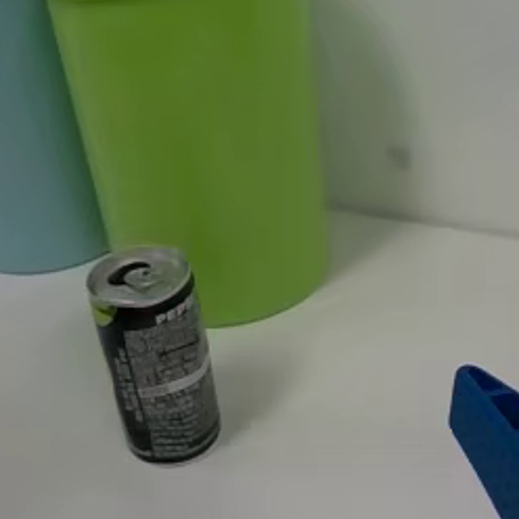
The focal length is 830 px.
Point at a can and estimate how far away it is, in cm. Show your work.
Position in the image: (153, 356)
Endpoints: (131, 250), (180, 460)
Span in the image = √((180 − 131)² + (460 − 250)²) = 216 px
True span ≈ 11.0 cm
Distance from the camera = focal length × true span ÷ span in the image = 830 × 11.0 ÷ 216 = 42.3 cm
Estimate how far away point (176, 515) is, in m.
0.395
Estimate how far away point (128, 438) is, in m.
0.429
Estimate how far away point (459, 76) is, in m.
0.531
